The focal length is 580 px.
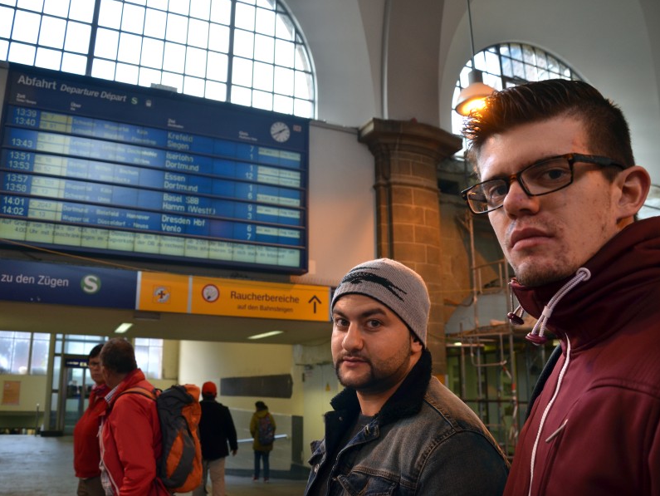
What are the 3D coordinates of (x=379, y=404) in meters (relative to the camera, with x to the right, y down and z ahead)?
(0.16, 0.51, 1.89)

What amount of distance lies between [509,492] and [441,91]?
11.3 metres

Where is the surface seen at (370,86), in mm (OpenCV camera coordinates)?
(686, -2715, 9740)

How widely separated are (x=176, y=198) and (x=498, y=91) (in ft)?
22.2

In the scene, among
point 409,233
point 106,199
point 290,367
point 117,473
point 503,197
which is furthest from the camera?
point 290,367

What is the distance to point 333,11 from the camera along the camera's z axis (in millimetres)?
10348

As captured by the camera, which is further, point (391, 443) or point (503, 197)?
point (391, 443)

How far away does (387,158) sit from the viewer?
9.34 m

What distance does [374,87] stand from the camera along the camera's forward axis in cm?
970

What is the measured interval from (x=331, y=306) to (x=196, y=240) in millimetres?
5748

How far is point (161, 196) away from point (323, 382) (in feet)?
17.2

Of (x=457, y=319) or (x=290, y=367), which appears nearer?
(x=457, y=319)

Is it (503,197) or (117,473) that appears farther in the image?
(117,473)

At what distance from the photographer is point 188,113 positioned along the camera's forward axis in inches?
312

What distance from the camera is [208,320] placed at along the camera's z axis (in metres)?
8.18

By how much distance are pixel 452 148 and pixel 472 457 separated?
8903 mm

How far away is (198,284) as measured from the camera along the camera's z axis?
7.49 meters

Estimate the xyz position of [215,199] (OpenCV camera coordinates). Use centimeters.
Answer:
(-155, -65, 780)

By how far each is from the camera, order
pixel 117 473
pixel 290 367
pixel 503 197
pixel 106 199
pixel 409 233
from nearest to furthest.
pixel 503 197
pixel 117 473
pixel 106 199
pixel 409 233
pixel 290 367

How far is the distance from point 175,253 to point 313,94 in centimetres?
505

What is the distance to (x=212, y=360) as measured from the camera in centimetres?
1841

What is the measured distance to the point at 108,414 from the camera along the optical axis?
3623mm

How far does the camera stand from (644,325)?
0.92 metres
